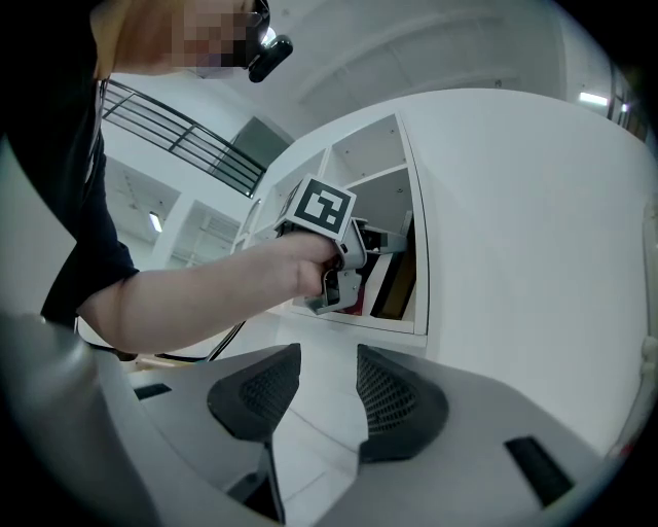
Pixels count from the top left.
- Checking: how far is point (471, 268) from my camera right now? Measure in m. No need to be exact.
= 0.30
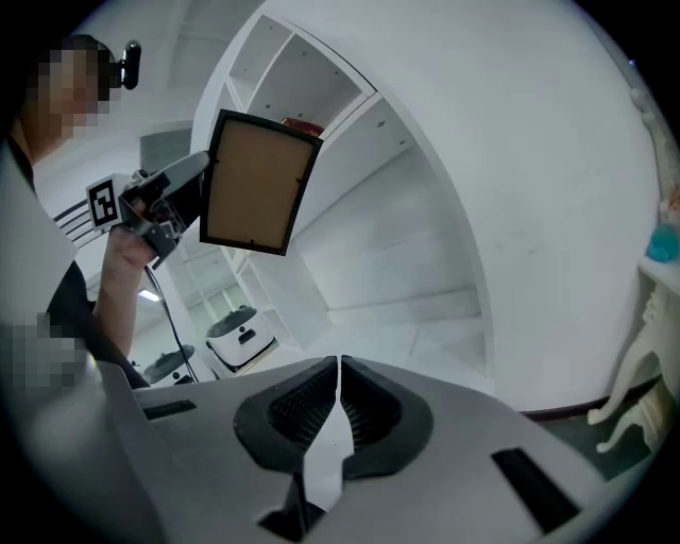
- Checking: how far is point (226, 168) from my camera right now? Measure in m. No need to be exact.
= 0.17
